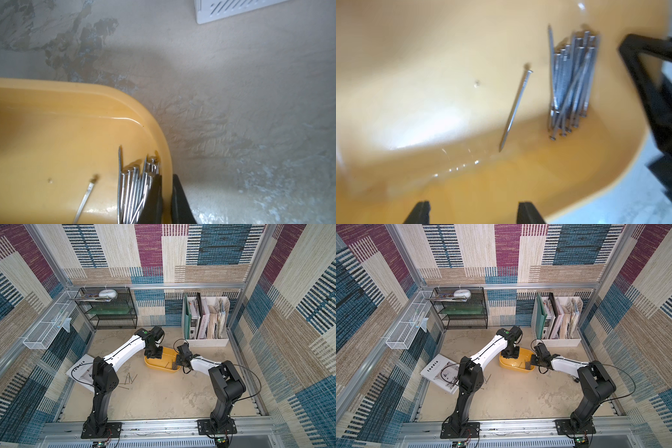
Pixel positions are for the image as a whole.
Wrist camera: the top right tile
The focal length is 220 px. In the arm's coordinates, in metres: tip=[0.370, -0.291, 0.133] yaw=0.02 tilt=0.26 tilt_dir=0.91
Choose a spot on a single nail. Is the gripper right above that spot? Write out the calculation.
Single nail: at (515, 110)
Spot straight below the gripper: (458, 120)
Offset right in the picture ~ 0.053 m
Offset up in the picture ~ 0.004 m
Picture right, in the arm's axes = (cos(yaw), sin(yaw)) = (cos(0.02), sin(0.02)) = (1.000, 0.020)
Picture up, in the arm's axes = (-sin(yaw), cos(yaw)) = (-0.020, 1.000)
Move = offset right * picture right + offset up * picture up = 0.053 * (1.000, 0.020) + 0.004 * (-0.020, 1.000) = (0.053, 0.005) m
Goal = tip + move = (0.370, -0.291) + (0.053, 0.005) = (0.423, -0.286) m
Length of the move = sqrt(0.053**2 + 0.005**2) = 0.053 m
Lined up (within 0.02 m)? 0.053 >= 0.02, so no
